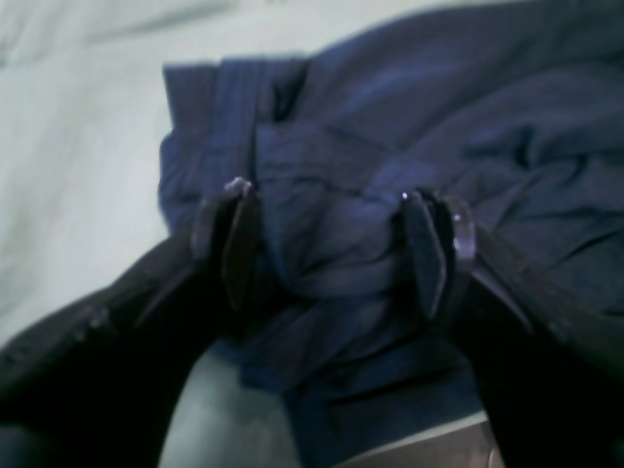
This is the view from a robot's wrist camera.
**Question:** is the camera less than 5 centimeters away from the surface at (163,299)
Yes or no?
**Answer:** no

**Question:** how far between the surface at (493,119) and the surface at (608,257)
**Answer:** about 7.7 centimeters

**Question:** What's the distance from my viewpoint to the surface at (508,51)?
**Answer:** about 14.3 centimeters

